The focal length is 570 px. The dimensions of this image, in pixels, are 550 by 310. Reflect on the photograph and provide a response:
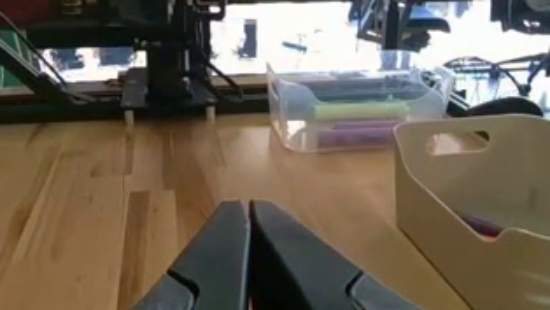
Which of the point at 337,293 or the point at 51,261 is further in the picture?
the point at 51,261

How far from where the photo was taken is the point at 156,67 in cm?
72.6

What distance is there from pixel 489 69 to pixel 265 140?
3278 mm

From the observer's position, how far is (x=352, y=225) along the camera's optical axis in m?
0.502

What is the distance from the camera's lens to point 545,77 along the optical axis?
12.326 feet

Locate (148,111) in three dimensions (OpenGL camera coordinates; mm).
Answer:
(-170, 58, -744)

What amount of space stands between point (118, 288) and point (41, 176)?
0.223m

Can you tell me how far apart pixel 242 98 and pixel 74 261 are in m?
0.394

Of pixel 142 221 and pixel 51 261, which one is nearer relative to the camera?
pixel 51 261

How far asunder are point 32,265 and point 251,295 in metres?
0.384

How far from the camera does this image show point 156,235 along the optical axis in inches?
18.60

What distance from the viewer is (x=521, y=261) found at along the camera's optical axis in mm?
335

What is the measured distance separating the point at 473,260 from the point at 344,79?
0.431 meters

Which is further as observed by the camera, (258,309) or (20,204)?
(20,204)

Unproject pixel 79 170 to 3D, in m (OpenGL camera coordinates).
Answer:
(-0.208, -0.017, -0.586)

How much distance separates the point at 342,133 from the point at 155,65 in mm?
258

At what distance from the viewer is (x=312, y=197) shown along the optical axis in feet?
1.800

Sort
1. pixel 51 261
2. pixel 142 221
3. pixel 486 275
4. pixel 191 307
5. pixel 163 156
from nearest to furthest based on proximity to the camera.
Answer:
1. pixel 191 307
2. pixel 486 275
3. pixel 51 261
4. pixel 142 221
5. pixel 163 156

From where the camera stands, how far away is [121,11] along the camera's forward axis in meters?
0.525

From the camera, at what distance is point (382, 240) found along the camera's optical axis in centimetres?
47.9

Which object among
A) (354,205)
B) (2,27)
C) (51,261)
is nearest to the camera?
(51,261)

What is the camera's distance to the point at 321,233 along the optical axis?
0.487 m

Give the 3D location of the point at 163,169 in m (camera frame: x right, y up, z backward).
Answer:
(-0.119, -0.015, -0.598)
